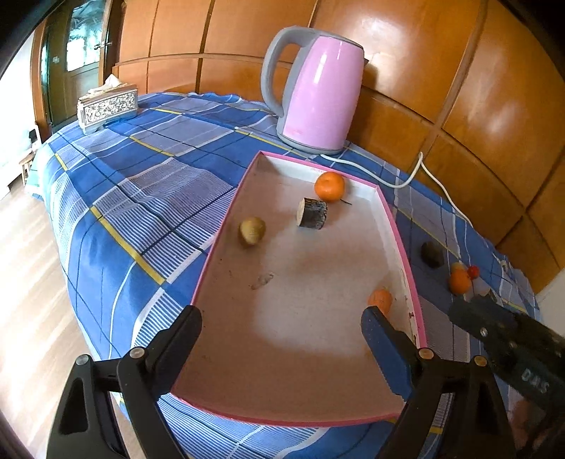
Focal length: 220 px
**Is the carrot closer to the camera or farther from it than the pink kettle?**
closer

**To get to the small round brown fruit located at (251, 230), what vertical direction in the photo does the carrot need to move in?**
up

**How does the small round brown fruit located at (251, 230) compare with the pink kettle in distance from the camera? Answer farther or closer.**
closer

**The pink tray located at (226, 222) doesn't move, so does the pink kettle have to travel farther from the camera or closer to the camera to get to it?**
closer

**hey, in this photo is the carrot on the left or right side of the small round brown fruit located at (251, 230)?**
right

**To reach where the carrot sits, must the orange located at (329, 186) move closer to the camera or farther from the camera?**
closer

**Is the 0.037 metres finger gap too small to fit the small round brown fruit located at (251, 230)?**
no

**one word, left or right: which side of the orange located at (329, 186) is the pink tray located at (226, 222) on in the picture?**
left

